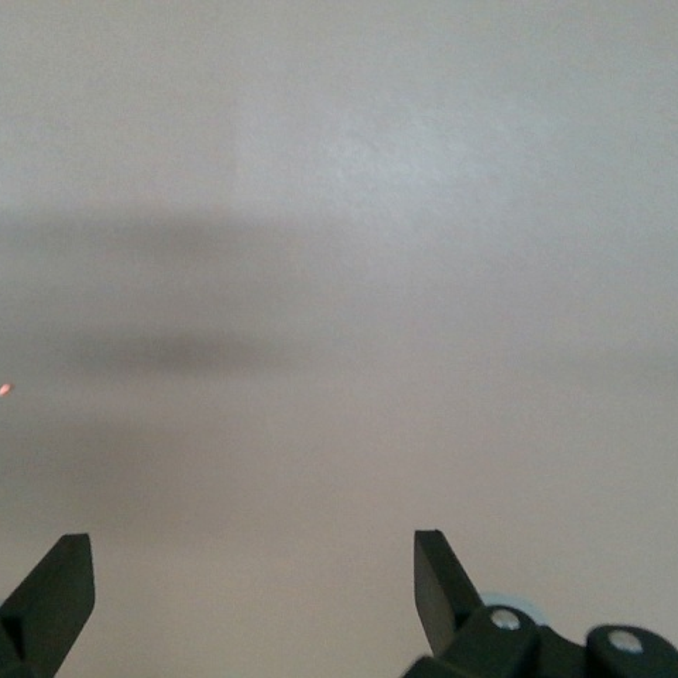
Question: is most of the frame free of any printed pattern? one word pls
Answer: Yes

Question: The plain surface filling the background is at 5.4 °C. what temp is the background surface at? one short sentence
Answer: The background surface is at 5.4 °C.

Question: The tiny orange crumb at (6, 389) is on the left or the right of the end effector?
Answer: left

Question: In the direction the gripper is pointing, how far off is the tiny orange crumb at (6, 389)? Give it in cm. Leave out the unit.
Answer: 33.3

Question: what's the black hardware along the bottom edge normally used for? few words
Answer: gripping and picking up objects

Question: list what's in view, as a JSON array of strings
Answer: ["black gripper fingers", "silver screw heads", "plain greyish-beige surface", "small pinkish-orange bit", "pale rounded thing partly hidden"]

